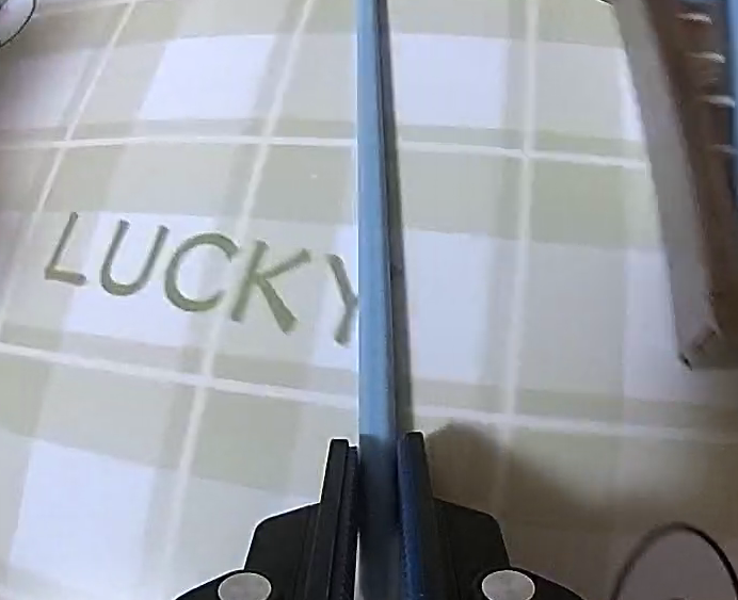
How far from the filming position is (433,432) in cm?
13.0

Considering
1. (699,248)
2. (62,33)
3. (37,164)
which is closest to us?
(699,248)

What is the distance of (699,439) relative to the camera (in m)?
0.120

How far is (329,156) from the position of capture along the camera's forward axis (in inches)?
6.30

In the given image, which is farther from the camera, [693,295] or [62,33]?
[62,33]

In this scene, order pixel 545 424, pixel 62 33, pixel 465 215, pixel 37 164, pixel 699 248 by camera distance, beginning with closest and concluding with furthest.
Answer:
pixel 699 248 → pixel 545 424 → pixel 465 215 → pixel 37 164 → pixel 62 33

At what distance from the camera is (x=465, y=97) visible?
16.1 cm

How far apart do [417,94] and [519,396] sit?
0.082 m

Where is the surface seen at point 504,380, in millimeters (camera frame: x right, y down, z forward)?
(28, 16, 132)

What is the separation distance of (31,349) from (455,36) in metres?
0.139

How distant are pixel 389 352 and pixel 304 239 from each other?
35 millimetres

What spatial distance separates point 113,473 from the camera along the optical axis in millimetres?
137

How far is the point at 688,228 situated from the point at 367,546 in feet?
0.276

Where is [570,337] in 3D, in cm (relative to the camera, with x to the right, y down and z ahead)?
(4.2, 0.8, 13.3)

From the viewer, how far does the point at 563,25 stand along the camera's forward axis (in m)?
0.166

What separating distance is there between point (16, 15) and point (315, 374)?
0.193 m

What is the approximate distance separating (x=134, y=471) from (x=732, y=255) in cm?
12.6

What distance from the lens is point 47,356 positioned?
151 millimetres

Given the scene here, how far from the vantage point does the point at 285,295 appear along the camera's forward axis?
0.147 meters

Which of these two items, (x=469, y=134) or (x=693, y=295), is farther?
(x=469, y=134)

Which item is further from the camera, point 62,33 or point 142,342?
point 62,33

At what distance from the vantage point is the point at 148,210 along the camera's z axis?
0.163m

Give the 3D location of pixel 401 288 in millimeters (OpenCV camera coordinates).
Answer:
(7, -3, 144)
